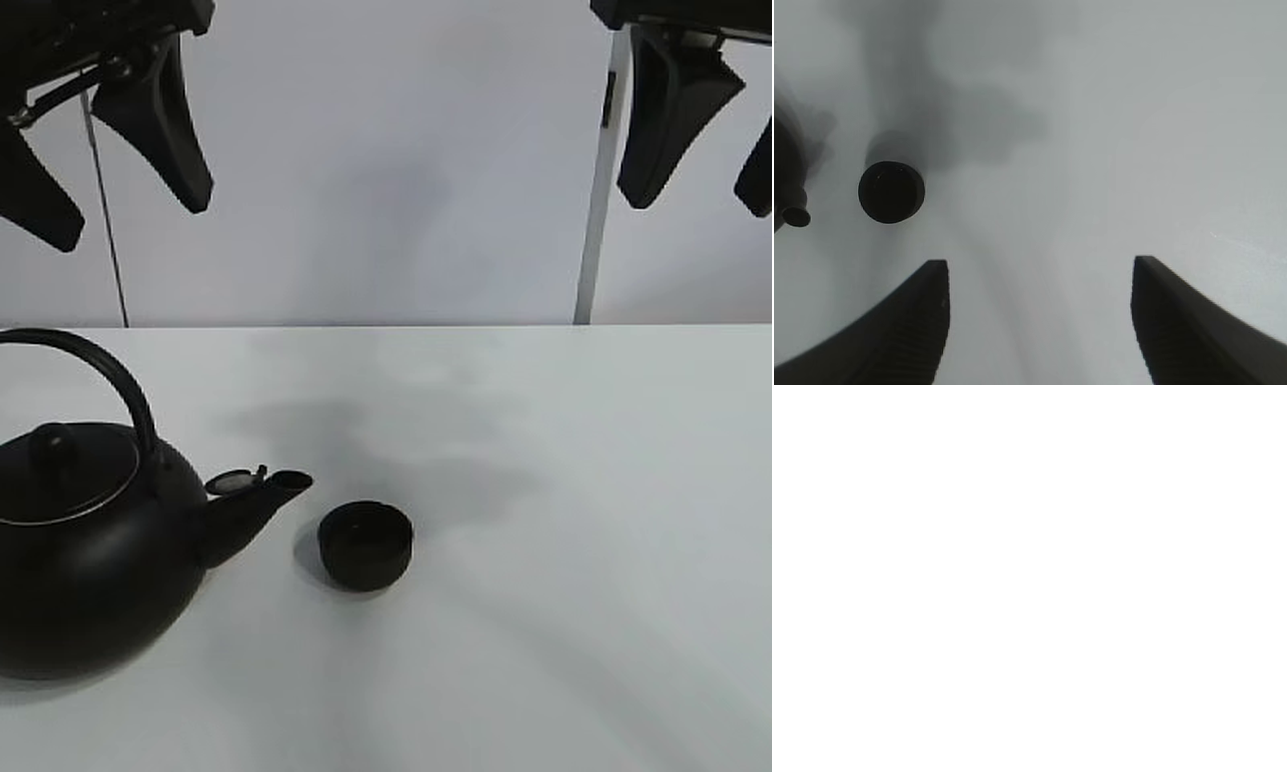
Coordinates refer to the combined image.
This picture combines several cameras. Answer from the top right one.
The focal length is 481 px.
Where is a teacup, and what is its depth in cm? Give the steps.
Position in the image: (891, 192)
Edge pixels: (858, 192), (924, 192)
Span in the image = 924 - 858 = 66 px
True span ~ 4.4 cm
Distance = focal length * true span / span in the image = 481 * 4.4 / 66 = 32.1 cm
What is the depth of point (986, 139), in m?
0.347
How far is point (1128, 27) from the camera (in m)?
0.333
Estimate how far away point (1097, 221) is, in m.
0.345
